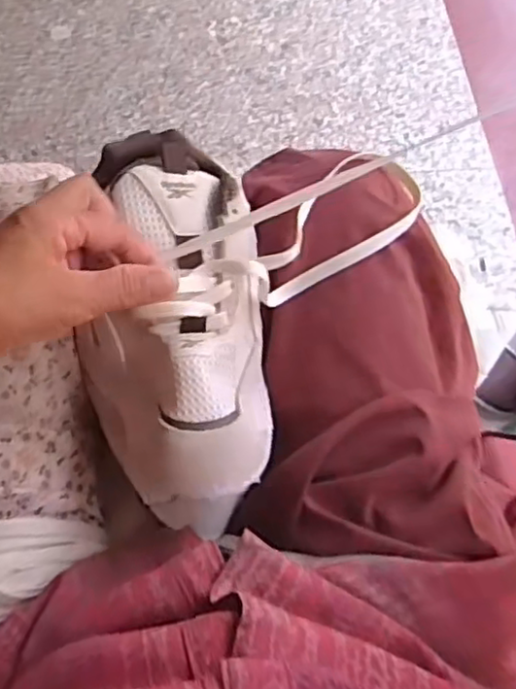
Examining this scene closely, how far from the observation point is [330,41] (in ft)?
3.183

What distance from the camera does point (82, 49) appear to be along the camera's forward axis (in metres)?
0.896

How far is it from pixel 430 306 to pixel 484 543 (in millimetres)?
141

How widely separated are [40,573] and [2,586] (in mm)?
21

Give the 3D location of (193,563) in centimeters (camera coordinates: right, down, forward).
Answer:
(-3.4, 10.1, 33.4)

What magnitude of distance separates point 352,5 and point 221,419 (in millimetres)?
885

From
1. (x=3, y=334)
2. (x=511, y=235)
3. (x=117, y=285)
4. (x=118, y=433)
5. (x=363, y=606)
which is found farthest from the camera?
(x=511, y=235)

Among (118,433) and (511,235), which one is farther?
(511,235)

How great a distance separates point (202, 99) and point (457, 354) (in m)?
0.588

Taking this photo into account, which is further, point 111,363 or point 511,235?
point 511,235

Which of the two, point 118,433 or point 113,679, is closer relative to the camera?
point 113,679

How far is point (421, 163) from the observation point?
953 mm

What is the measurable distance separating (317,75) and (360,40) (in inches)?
3.99

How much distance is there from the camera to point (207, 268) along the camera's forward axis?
36.5 cm

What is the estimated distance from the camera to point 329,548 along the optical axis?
1.250 ft

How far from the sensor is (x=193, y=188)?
14.62 inches

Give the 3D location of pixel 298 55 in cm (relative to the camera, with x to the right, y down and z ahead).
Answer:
(6.6, -45.2, 95.4)

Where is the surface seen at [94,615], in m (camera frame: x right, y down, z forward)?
(-0.081, 0.126, 0.330)

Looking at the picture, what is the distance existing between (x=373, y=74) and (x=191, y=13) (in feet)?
0.987

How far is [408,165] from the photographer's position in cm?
94.5

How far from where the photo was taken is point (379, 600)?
370 millimetres

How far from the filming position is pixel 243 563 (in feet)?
1.115

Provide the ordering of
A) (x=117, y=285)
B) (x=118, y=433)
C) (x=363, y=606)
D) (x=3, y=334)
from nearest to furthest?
(x=3, y=334)
(x=117, y=285)
(x=363, y=606)
(x=118, y=433)
